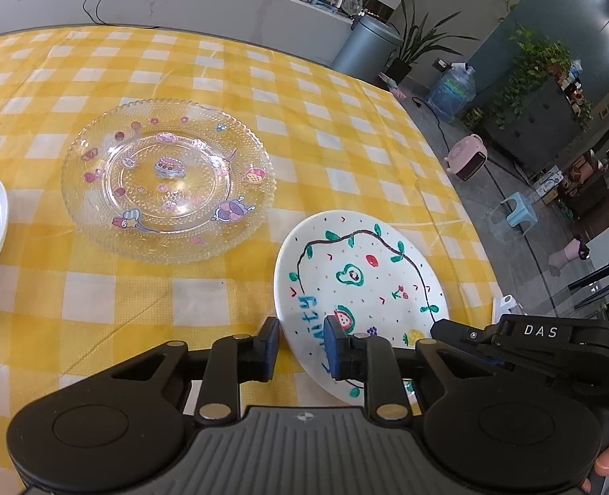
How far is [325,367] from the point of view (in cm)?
15.7

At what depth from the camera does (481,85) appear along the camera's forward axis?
6.196 feet

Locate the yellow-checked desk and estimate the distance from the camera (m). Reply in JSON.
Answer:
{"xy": [222, 79], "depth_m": 0.275}

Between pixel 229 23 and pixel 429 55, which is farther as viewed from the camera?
pixel 429 55

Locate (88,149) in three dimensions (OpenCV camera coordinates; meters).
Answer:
(-0.146, -0.067, 0.159)

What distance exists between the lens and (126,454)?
0.040 metres

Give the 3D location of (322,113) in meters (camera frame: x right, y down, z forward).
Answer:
(0.021, -0.151, 0.318)

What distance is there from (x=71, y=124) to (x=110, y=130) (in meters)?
0.043

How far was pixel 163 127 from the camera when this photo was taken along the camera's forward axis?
0.201m

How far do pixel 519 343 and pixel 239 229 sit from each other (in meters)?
0.178

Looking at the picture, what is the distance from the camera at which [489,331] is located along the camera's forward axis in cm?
15.4

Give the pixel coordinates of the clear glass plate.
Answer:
[168, 180]

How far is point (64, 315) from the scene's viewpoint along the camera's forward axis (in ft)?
0.377

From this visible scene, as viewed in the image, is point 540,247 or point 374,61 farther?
point 540,247

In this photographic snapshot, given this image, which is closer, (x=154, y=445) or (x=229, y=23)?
(x=154, y=445)

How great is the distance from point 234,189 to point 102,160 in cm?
9.7

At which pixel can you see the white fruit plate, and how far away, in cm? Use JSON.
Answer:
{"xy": [364, 281], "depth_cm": 21.0}

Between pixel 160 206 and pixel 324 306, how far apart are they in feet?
0.393

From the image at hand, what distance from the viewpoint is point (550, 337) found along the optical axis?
10.7 cm

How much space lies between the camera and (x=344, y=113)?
1.118ft
